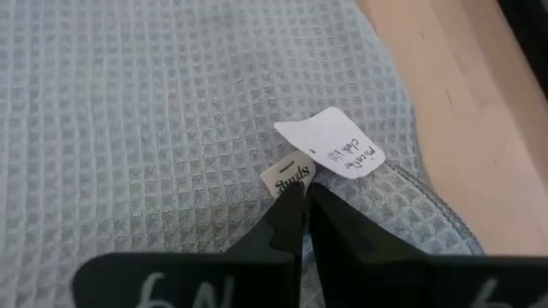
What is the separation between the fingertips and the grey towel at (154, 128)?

approximately 72 mm

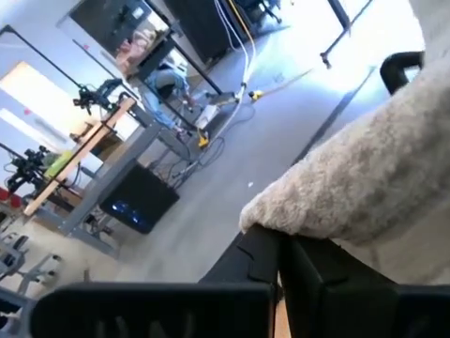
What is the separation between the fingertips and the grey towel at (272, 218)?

approximately 23 mm

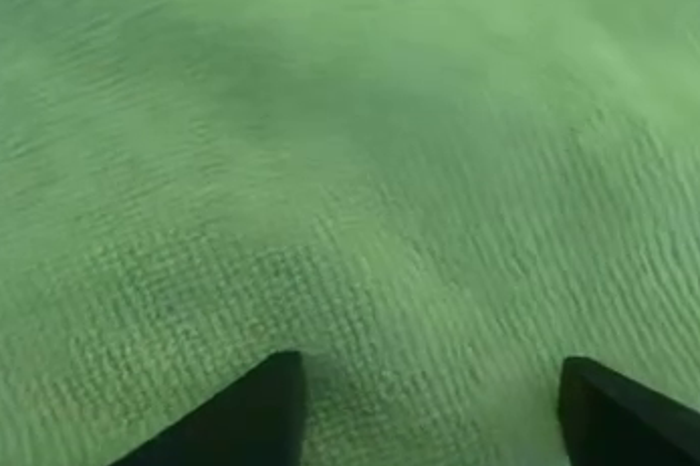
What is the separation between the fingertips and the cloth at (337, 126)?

approximately 52 mm

